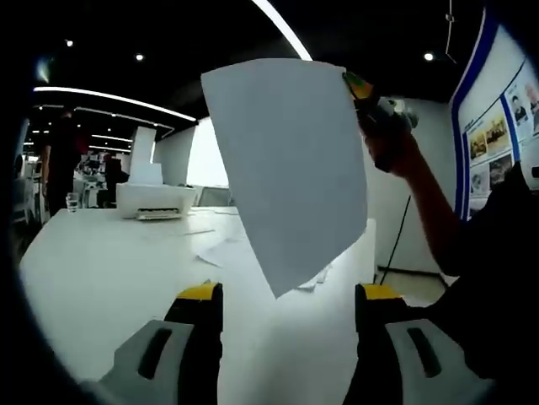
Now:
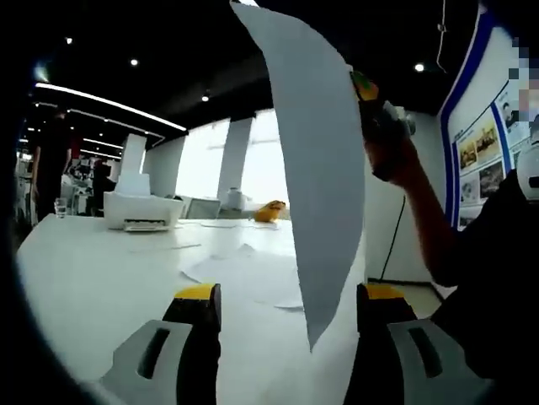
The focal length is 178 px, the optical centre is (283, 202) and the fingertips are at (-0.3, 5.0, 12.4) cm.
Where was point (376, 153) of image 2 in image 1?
[376, 147]
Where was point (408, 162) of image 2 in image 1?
[409, 154]
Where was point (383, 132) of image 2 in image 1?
[380, 127]
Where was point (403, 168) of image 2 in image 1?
[404, 159]
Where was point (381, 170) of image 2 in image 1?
[381, 162]
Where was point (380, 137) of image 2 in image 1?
[377, 132]
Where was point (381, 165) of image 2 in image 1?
[381, 157]
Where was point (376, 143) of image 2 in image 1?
[374, 138]
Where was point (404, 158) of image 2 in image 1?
[404, 150]
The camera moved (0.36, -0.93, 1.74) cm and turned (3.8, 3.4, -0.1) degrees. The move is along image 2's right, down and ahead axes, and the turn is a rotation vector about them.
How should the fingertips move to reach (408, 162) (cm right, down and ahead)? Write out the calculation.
In image 1: (409, 154)
Lens distortion: too large to triangulate
Depth by eye ≈ 23.9 cm
Right of the camera ≈ 21.0 cm
Down from the camera ≈ -6.8 cm
From the fingertips = (right, down, depth) - fingertips = (21.0, -6.8, 23.9) - (-0.3, 5.0, 12.4) = (21.3, -11.8, 11.5) cm
Would closing now pinch that exact spot? no
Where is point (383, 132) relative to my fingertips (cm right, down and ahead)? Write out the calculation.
In image 1: (380, 127)
Lens distortion: too large to triangulate
Depth by eye ≈ 22.5 cm
Right of the camera ≈ 15.2 cm
Down from the camera ≈ -10.6 cm
From the fingertips = (right, down, depth) - fingertips = (15.2, -10.6, 22.5) - (-0.3, 5.0, 12.4) = (15.5, -15.6, 10.1) cm
Would closing now pinch that exact spot? no
